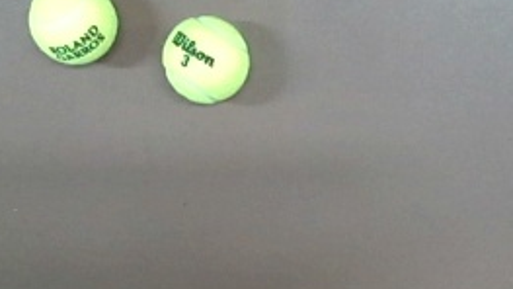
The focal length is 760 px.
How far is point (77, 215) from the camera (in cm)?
68.8
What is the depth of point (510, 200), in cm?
65.1
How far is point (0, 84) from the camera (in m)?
0.665
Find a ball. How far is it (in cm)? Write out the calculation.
Position in the image: (71, 22)
Endpoints: (30, 22), (118, 22)
Size in the image = 118 - 30 = 88 px
Actual size ~ 6.7 cm
Depth = focal length * actual size / size in the image = 760 * 6.7 / 88 = 57.9 cm
